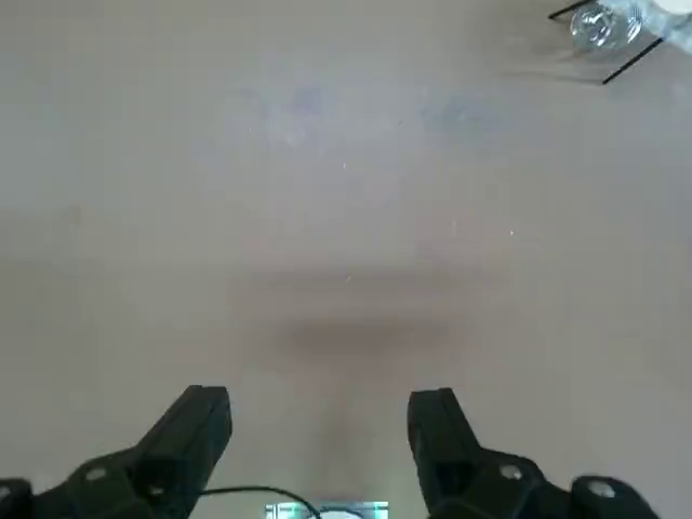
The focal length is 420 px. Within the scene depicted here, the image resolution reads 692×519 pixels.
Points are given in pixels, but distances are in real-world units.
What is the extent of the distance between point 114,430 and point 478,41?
2.541ft

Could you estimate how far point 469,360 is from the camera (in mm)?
631

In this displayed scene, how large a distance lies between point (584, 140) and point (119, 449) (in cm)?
83.1

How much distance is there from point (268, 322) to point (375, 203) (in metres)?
0.232

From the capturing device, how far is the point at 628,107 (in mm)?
565

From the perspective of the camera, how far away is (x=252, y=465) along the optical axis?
0.659 meters

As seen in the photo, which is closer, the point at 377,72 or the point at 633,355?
the point at 377,72

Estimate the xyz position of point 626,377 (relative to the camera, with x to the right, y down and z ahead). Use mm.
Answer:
(429, 176, 641)

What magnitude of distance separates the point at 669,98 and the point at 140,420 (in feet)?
2.932

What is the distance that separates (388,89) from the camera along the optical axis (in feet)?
1.822

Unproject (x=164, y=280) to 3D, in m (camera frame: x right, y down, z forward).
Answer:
(-0.265, 0.024, 0.599)

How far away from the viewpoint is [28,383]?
2.048 ft

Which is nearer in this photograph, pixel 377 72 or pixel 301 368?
pixel 377 72

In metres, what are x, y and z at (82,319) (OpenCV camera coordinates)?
(-0.391, 0.081, 0.608)

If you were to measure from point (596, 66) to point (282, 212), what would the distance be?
1.529 feet

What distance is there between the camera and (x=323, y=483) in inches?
26.32

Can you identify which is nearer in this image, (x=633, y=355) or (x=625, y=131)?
(x=625, y=131)

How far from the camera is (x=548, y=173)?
579mm

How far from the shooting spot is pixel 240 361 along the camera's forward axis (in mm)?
625

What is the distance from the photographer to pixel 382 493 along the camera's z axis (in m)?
0.674

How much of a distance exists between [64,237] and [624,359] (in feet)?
2.771
